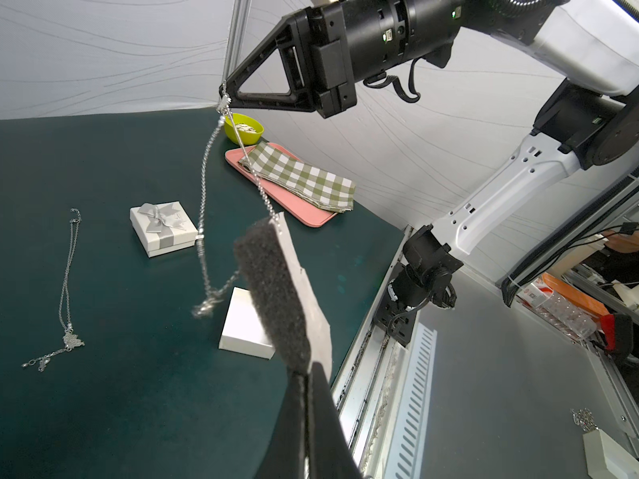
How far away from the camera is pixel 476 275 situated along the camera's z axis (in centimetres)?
73.9

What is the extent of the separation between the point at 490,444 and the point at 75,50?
0.976m

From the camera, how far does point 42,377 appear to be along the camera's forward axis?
25.1cm

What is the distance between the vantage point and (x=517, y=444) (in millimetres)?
429

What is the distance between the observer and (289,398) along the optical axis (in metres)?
0.078

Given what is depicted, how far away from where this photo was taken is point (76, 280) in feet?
1.058

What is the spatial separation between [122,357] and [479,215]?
509 mm

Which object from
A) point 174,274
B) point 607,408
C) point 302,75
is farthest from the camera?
point 607,408

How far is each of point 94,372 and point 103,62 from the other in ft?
2.025

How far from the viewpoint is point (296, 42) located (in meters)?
0.206

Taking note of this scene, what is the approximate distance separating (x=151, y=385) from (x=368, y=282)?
0.391 meters

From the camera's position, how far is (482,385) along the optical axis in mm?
480

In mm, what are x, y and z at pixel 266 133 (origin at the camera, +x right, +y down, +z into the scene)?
(-180, -336, 895)

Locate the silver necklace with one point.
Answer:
[204, 185]

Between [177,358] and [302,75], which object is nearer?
[302,75]

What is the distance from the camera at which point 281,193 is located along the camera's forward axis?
636 millimetres

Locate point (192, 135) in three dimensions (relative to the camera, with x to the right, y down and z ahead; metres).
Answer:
(-0.329, -0.251, 0.671)

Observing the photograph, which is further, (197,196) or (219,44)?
(219,44)
